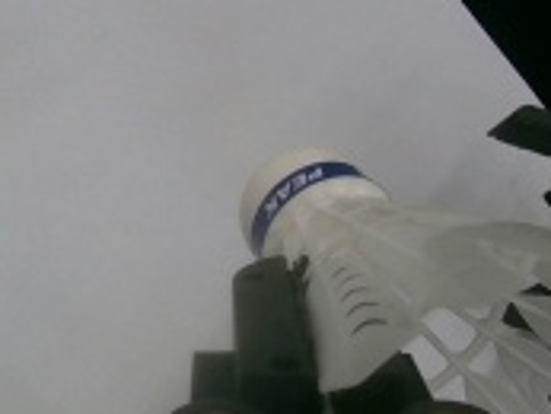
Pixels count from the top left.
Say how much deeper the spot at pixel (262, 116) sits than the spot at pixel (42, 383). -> ~11.9 centimetres
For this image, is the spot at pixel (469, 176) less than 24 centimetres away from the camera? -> nope
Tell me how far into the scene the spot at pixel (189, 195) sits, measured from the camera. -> ~35.9 centimetres
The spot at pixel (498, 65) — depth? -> ~54.2 centimetres
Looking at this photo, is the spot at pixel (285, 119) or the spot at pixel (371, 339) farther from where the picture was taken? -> the spot at pixel (285, 119)
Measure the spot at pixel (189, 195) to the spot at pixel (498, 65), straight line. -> ~29.6 centimetres
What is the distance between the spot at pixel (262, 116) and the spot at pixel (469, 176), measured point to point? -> ~16.0 centimetres
